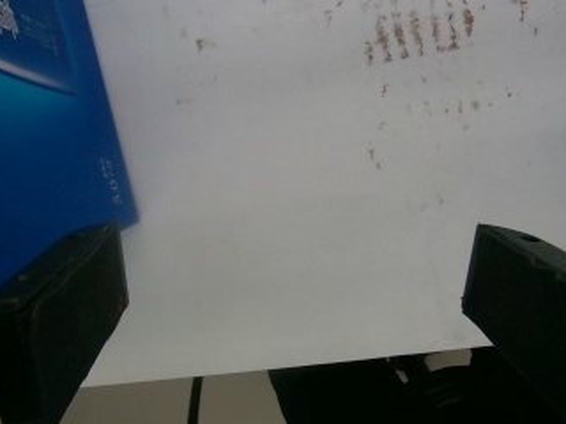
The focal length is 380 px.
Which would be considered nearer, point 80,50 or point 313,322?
point 80,50

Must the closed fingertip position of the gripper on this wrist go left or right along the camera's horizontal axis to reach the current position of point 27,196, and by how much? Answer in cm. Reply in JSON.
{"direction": "left", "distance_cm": 12.1}

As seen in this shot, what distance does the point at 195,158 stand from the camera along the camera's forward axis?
28.0 cm

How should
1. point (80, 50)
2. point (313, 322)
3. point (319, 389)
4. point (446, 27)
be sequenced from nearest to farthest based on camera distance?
point (80, 50), point (446, 27), point (313, 322), point (319, 389)

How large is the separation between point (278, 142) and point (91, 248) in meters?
0.21

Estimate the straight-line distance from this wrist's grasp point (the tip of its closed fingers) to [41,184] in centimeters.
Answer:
14.1

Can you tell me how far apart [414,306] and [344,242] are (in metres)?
0.07

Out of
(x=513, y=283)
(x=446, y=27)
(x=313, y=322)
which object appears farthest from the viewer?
(x=313, y=322)

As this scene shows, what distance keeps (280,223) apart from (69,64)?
0.17 metres

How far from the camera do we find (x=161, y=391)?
1066 mm

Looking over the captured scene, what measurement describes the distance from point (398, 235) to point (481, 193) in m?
0.07

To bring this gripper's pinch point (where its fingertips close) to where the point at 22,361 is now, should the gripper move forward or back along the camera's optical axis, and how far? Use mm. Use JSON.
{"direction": "back", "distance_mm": 55}

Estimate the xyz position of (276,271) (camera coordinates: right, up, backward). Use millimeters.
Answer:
(-5, -46, -296)

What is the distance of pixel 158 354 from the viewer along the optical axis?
310 millimetres

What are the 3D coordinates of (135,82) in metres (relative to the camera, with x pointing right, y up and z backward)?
(-0.107, 0.094, -0.269)

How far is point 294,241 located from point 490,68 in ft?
0.59

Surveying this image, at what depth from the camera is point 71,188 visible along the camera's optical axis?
20.6cm

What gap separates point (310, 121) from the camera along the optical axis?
0.902ft

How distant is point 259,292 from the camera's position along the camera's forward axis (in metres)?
0.30

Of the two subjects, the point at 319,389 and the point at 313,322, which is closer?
the point at 313,322

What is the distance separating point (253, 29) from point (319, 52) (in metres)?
0.05

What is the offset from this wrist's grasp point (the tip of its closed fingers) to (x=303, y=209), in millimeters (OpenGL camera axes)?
(13, 9, -174)

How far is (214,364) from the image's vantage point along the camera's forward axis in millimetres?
312

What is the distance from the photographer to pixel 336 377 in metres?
0.46

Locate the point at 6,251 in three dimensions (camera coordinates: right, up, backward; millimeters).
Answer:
(-116, -17, -151)

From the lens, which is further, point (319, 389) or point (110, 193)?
point (319, 389)

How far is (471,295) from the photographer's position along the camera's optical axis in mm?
99
